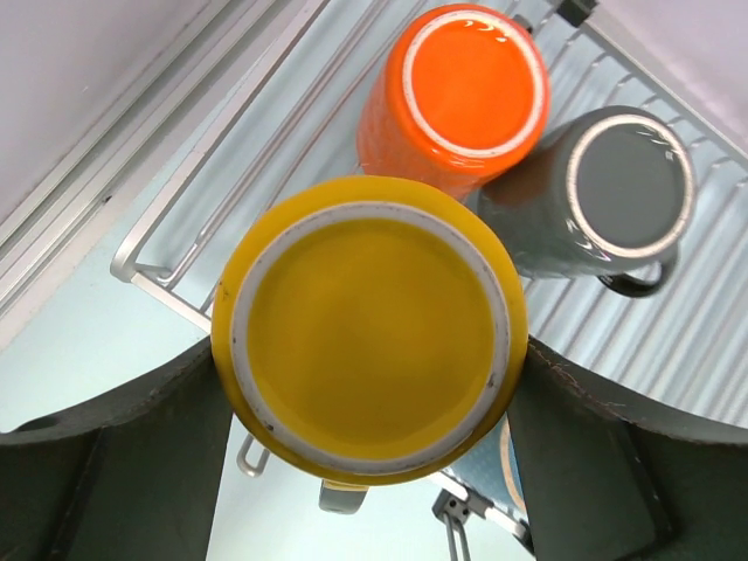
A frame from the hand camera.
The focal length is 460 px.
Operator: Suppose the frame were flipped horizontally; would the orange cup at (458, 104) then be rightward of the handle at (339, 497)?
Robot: No
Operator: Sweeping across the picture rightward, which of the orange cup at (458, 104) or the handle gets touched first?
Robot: The handle
